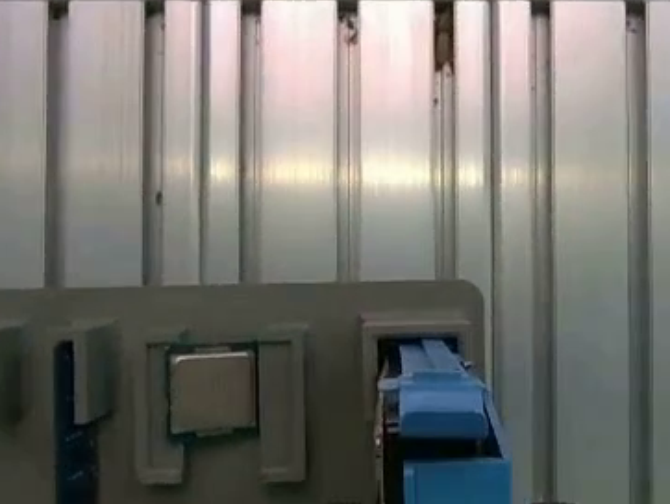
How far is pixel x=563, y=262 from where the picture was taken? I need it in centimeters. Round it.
about 30 cm

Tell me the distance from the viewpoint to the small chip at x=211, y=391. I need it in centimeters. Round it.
about 29 cm

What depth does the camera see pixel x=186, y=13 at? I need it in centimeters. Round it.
about 31 cm

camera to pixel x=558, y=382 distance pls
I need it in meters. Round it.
about 0.29 m

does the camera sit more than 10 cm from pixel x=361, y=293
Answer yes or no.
yes

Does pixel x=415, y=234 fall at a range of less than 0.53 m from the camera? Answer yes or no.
yes

